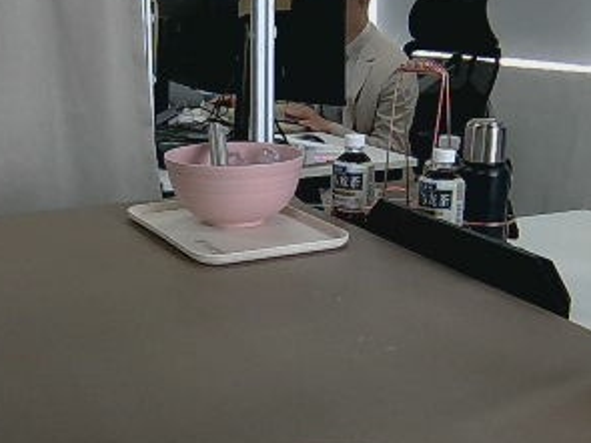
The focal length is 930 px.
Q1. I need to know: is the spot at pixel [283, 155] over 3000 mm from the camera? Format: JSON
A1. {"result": false}

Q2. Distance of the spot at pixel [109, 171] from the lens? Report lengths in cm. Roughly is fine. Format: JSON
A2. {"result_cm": 201}

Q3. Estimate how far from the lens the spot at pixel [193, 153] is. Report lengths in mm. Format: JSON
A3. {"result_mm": 1367}

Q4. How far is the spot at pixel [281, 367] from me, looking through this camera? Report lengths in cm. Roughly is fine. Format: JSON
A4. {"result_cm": 82}

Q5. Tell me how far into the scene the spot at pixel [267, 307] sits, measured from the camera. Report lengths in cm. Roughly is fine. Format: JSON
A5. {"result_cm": 97}

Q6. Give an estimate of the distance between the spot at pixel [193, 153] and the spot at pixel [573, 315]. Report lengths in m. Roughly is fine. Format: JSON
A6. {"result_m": 0.58}

